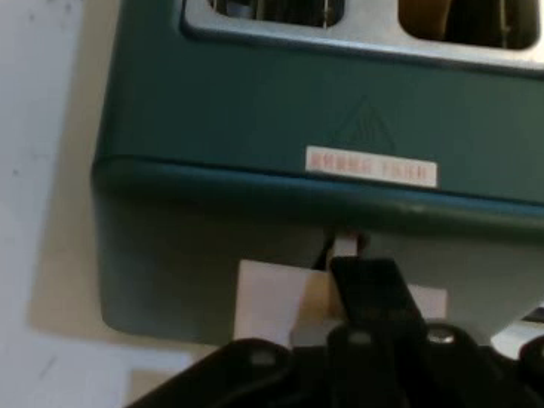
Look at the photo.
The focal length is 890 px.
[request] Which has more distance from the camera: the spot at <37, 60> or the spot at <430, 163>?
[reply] The spot at <37, 60>.
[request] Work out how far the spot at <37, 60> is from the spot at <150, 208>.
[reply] Approximately 7.9 inches.
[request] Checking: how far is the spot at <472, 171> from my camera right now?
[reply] Approximately 8.3 inches.
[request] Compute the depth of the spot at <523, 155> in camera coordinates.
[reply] Approximately 8.4 inches.
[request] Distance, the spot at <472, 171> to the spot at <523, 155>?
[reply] Approximately 0.5 inches.
